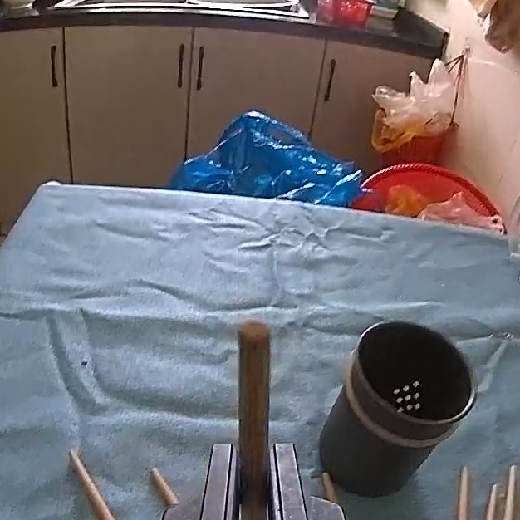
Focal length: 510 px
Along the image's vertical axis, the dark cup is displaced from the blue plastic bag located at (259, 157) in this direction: down.
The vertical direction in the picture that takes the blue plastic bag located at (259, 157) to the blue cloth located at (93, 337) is down.
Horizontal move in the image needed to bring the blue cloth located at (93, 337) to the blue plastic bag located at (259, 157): right.
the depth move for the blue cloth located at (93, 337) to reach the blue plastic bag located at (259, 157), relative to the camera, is farther
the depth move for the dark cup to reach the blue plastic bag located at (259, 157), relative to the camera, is farther
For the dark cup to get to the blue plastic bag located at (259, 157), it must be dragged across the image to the left.
